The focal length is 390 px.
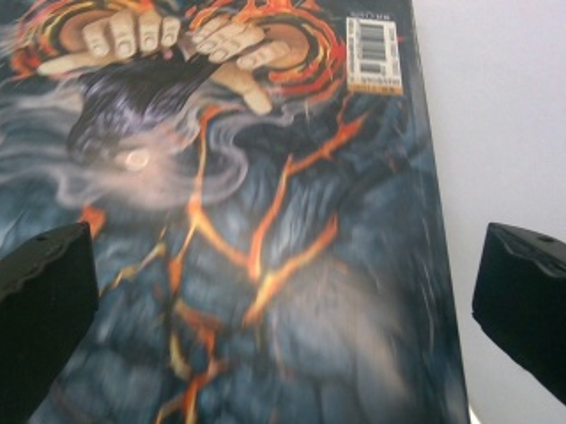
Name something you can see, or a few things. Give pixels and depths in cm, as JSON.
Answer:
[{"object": "cover", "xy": [230, 219], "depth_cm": 10.3}]

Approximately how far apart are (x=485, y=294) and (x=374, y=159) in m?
0.052

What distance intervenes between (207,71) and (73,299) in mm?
100

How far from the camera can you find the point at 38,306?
62mm

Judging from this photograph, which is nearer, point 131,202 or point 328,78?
point 131,202

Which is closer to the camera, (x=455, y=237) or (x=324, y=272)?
(x=324, y=272)

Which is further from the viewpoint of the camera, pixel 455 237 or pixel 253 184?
pixel 455 237

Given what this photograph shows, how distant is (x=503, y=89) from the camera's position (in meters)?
0.177

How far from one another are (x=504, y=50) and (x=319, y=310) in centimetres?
16.6

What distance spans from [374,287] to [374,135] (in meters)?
0.054

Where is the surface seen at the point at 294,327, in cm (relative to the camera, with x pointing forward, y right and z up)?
(9.2, 0.3, -2.8)

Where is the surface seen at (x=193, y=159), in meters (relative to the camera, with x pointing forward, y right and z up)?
(0.115, -0.027, 0.016)

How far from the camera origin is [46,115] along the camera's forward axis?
4.75 inches

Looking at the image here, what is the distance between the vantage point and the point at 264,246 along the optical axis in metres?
0.101

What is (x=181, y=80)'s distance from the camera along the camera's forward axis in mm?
137

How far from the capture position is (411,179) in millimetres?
118

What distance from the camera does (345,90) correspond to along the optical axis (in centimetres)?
14.2

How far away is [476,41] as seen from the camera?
190 mm
